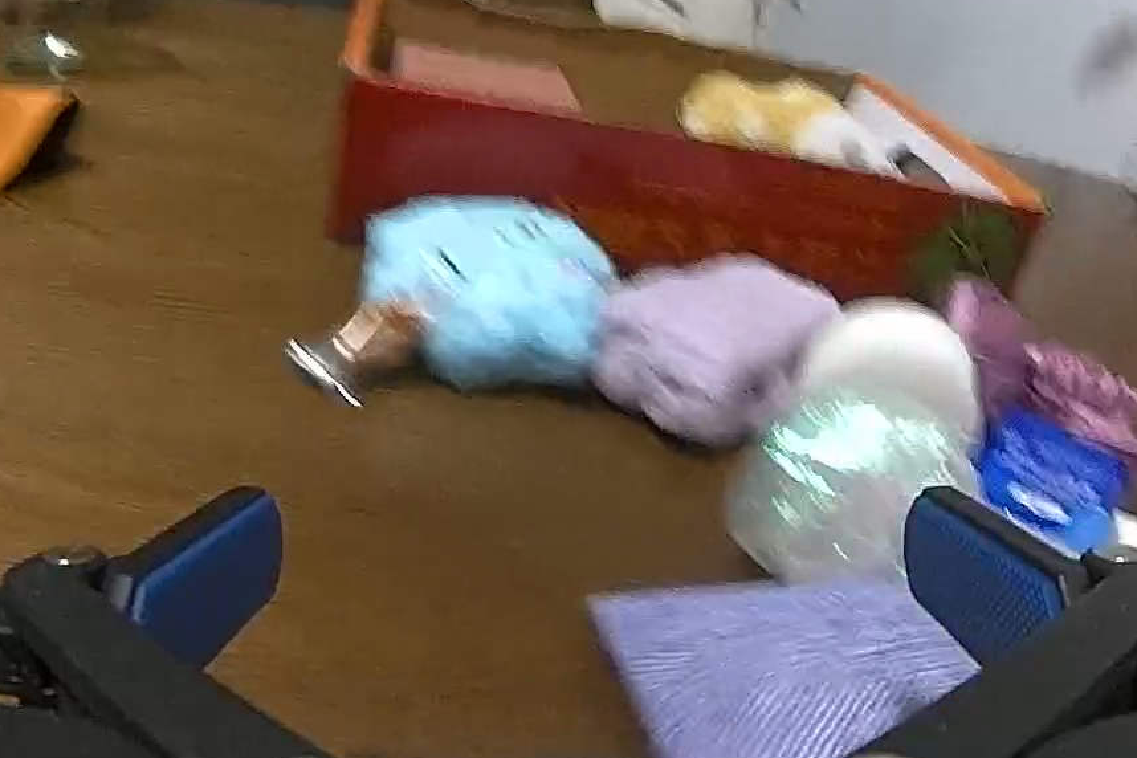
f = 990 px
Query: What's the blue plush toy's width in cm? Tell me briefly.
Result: It's about 8.0 centimeters across.
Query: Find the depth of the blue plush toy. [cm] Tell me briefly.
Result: I'd estimate 32.4 centimeters.
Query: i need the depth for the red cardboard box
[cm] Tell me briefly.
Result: Its depth is about 40.2 centimeters.
